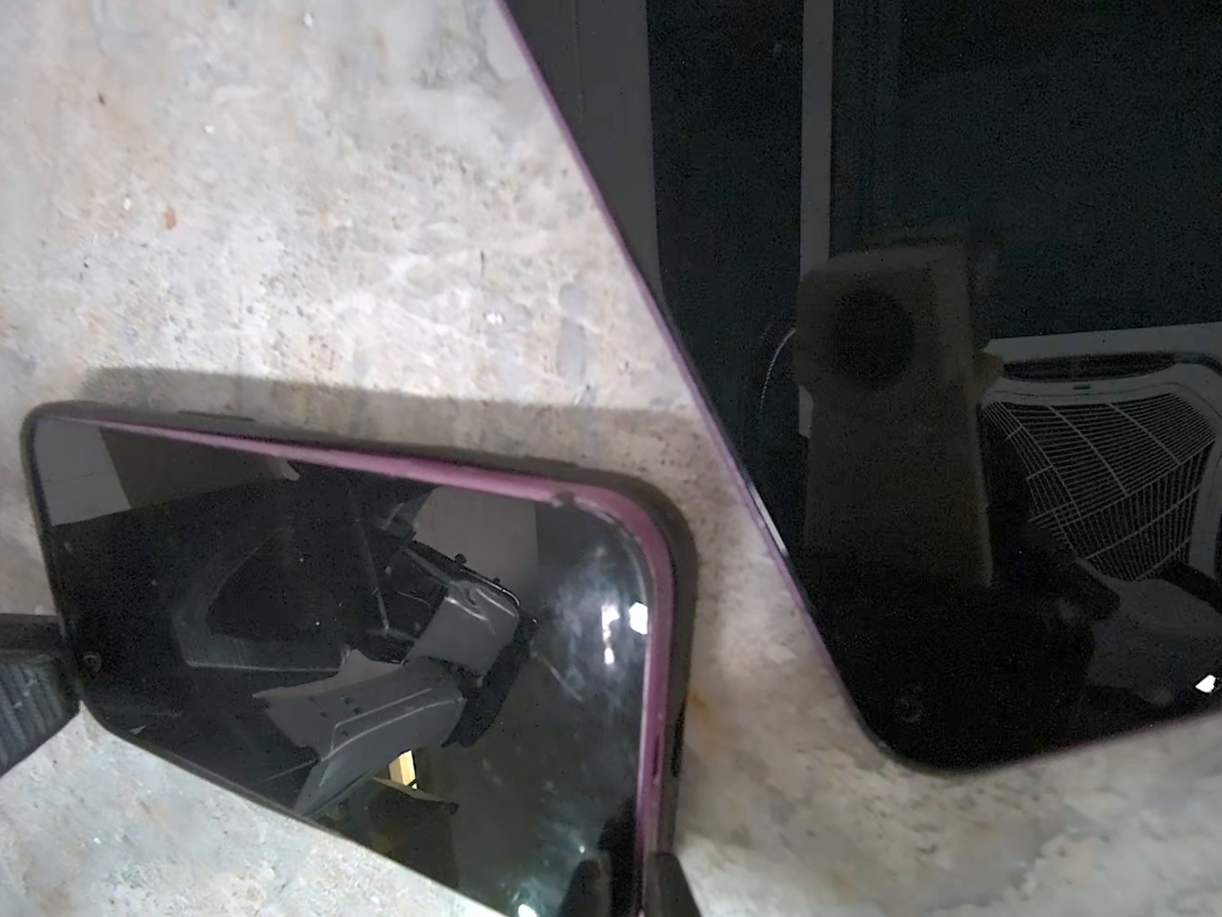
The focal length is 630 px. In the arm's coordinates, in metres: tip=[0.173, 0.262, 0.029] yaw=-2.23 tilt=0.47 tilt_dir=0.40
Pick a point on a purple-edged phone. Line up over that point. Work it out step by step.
Purple-edged phone: pixel (389, 635)
Going straight down, the gripper lands at: (622, 872)
Offset right in the picture ≈ -0.044 m
Offset up in the picture ≈ 0.031 m
Picture right, in the arm's axes = (cos(yaw), sin(yaw)) = (cos(-2.23), sin(-2.23)) = (-0.612, -0.790)
Picture up, in the arm's axes = (-sin(yaw), cos(yaw)) = (0.790, -0.612)
Move = offset right * picture right + offset up * picture up = -0.044 * (-0.612, -0.790) + 0.031 * (0.790, -0.612) = (0.051, 0.016) m
New position = tip + move = (0.173, 0.262) + (0.051, 0.016) = (0.224, 0.278) m
Length of the move = sqrt(0.051^2 + 0.016^2) = 0.053 m
Lined up to begin with (within 0.02 m)? 0.053 >= 0.02, so no
